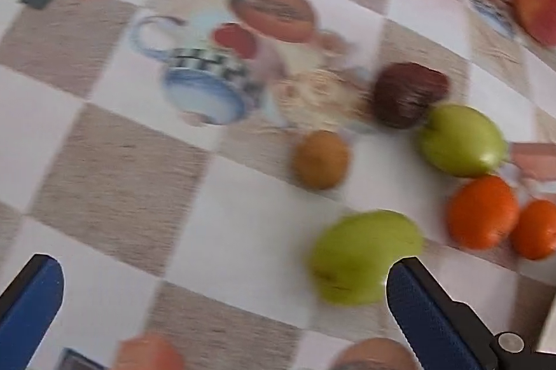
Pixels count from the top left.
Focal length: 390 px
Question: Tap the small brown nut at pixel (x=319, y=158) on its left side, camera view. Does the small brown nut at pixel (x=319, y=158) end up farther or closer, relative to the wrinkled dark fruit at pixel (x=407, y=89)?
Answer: closer

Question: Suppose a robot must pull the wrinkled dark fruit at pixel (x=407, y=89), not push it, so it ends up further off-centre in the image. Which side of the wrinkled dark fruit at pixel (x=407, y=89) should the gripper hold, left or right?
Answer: right

